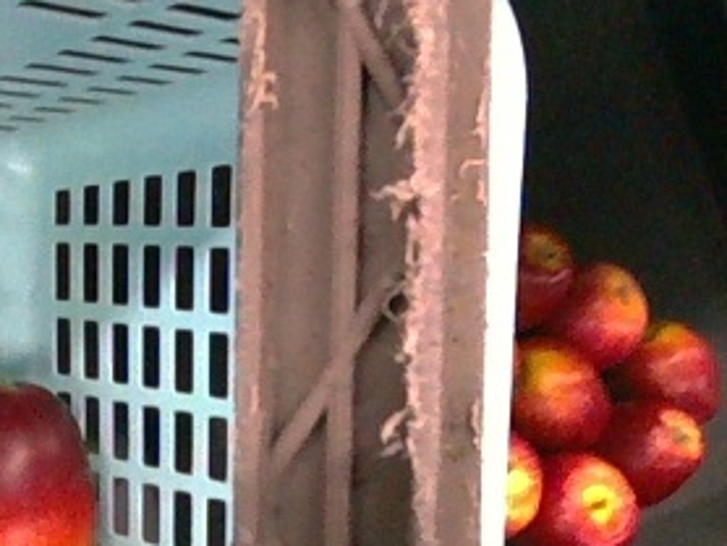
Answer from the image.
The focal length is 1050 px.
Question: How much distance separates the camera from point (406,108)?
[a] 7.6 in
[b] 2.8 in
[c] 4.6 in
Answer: [b]

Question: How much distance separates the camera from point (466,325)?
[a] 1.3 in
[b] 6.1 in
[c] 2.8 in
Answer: [c]

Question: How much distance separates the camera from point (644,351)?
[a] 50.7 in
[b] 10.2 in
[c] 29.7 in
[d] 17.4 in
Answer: [c]

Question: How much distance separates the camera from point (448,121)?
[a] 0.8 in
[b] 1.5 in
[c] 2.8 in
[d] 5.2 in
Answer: [c]

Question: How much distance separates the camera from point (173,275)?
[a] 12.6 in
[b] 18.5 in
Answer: [a]

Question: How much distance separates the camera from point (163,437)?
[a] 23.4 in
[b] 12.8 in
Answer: [b]

